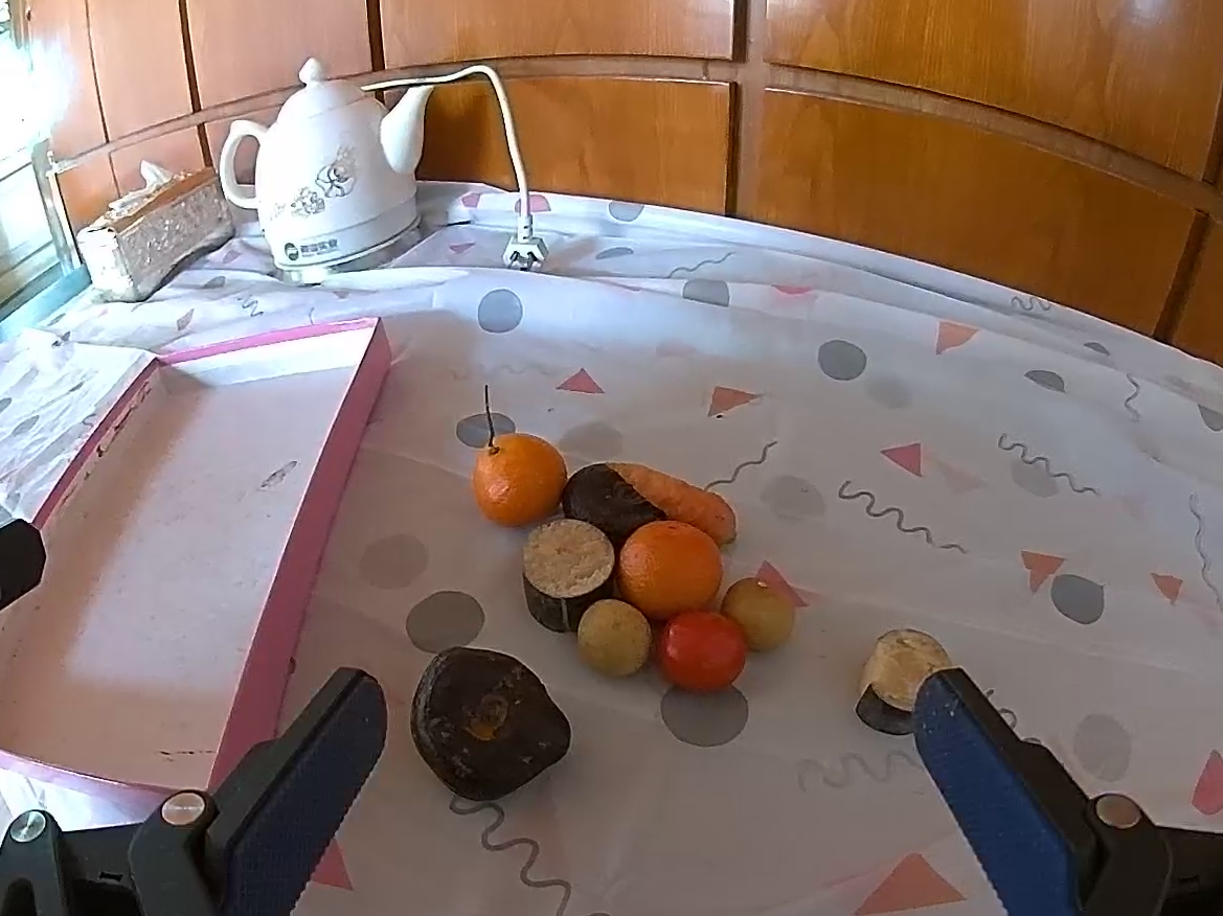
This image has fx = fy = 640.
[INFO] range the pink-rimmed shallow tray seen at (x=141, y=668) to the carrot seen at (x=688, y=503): 10 in
